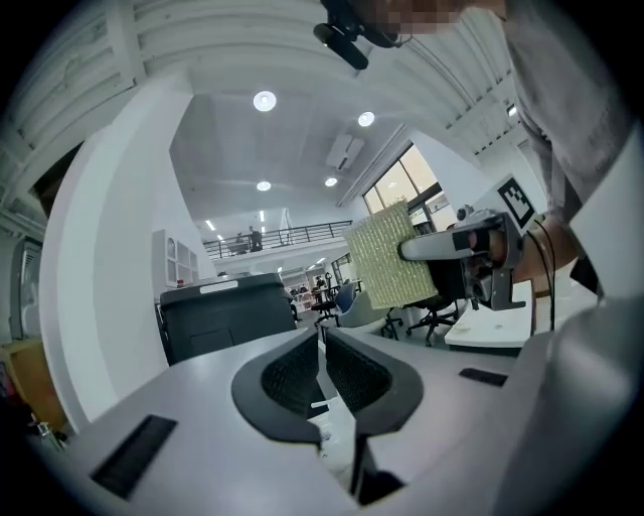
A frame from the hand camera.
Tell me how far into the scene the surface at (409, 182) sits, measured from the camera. 4.99 m.
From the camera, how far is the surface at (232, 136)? 3.48 m.
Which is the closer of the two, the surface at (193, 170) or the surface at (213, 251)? The surface at (193, 170).
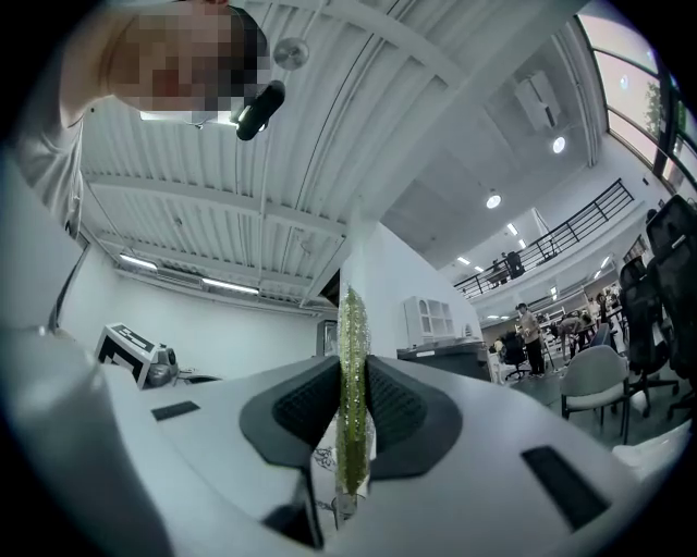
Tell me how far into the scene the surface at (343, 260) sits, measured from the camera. 2.37 m.
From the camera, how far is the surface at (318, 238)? 2.34 m.
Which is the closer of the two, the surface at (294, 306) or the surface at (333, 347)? The surface at (333, 347).
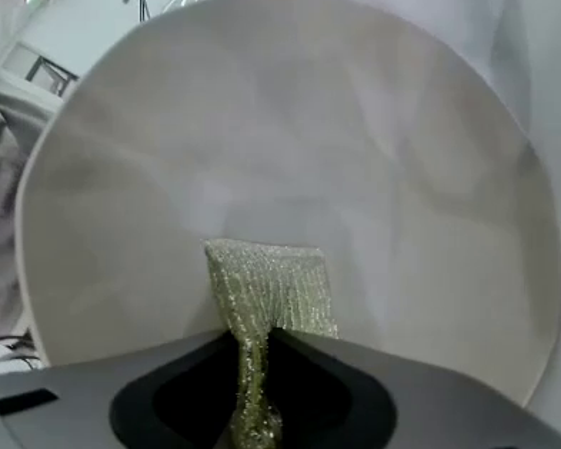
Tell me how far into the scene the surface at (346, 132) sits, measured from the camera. 0.18 m.
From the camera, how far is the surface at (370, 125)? 0.18 m.
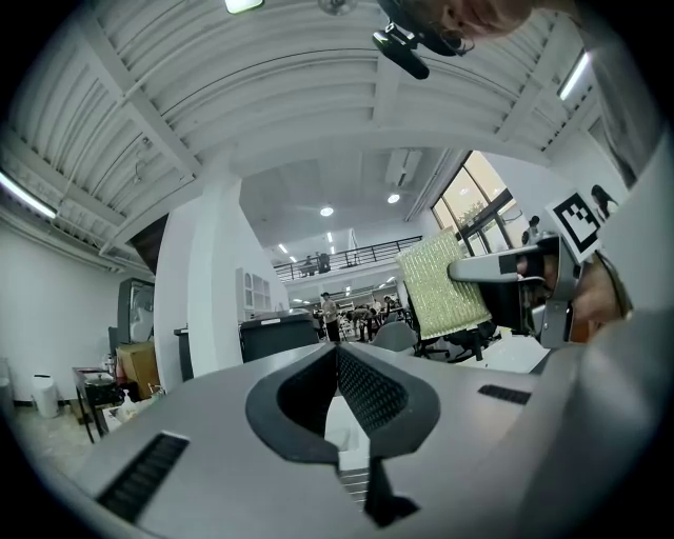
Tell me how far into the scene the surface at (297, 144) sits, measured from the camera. 1.14 m.
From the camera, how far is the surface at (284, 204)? 5.87 m.
